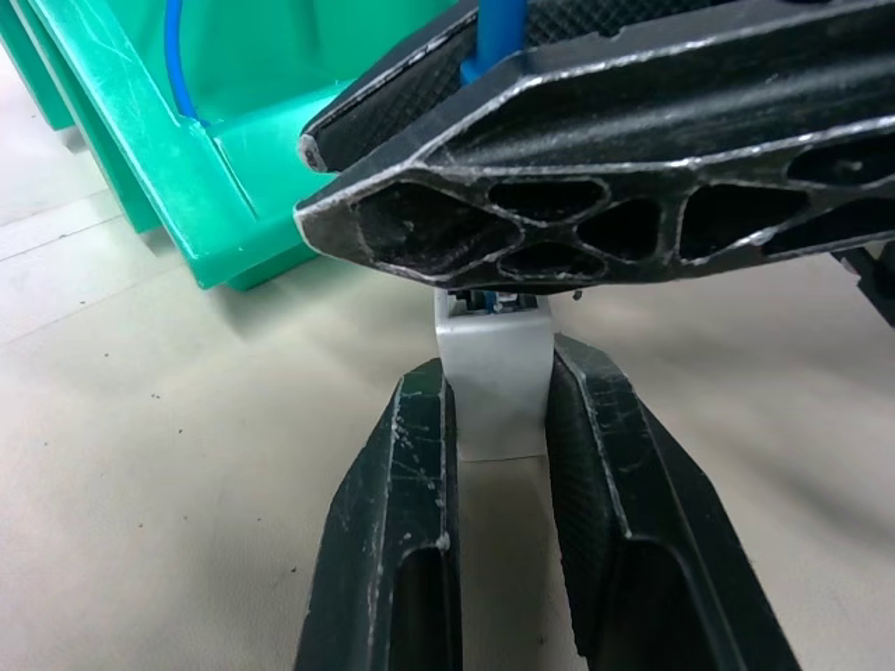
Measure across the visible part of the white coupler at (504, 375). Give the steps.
Actual size: about 1.7 cm
Edge pixels: (445, 375), (550, 375)
Size in pixels = 550 - 445 = 105 px
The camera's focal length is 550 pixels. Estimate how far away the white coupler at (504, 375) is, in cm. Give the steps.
Distance from the camera = focal length * actual size / size in pixels = 550 * 1.7 / 105 = 8.9 cm
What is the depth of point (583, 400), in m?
0.073
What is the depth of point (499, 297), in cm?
8.4
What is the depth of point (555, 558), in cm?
8.6
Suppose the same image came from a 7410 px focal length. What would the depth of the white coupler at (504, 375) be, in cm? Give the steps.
Distance from the camera = focal length * actual size / size in pixels = 7410 * 1.7 / 105 = 120.0 cm
